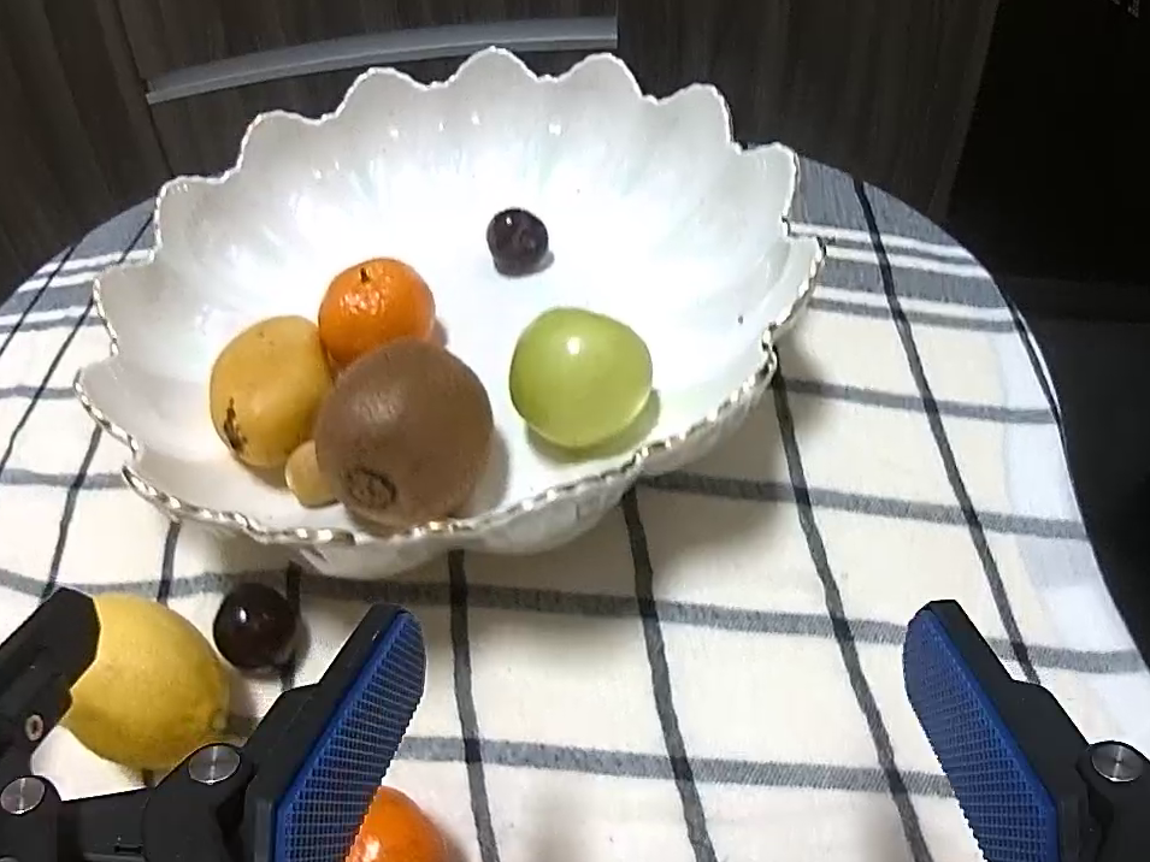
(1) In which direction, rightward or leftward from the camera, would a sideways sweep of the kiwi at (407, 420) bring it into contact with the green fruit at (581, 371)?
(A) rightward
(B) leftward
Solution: A
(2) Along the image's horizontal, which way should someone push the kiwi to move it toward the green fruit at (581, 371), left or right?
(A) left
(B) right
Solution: B
